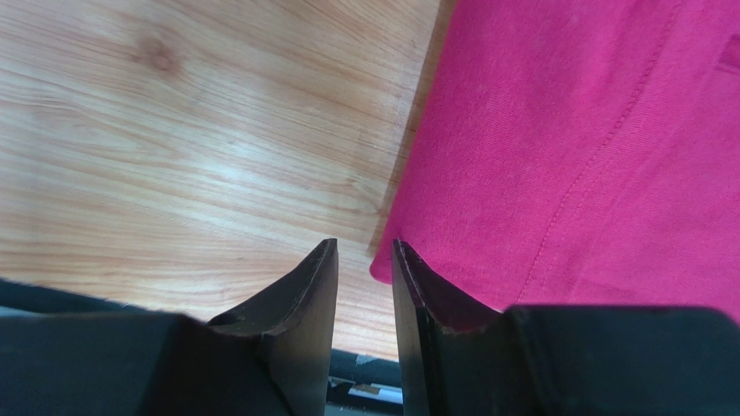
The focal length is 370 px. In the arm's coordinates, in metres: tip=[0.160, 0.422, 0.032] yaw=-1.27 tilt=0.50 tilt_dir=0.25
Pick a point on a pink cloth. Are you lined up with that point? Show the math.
Pink cloth: pixel (566, 205)
Going straight down, the gripper lands at: (362, 232)
Error right in the picture: about 0.088 m
Error up in the picture: about 0.013 m
Picture right, in the arm's axes = (cos(yaw), sin(yaw)) = (cos(-1.27), sin(-1.27)) = (0.296, -0.955)
Picture up, in the arm's axes = (-sin(yaw), cos(yaw)) = (0.955, 0.296)
Move = error right * picture right + error up * picture up = 0.088 * (0.296, -0.955) + 0.013 * (0.955, 0.296) = (0.038, -0.080) m
Target = tip + move = (0.160, 0.422) + (0.038, -0.080) = (0.198, 0.342) m
Length of the move = sqrt(0.038^2 + (-0.080)^2) = 0.089 m
Lined up (within 0.02 m)? 0.089 >= 0.02, so no
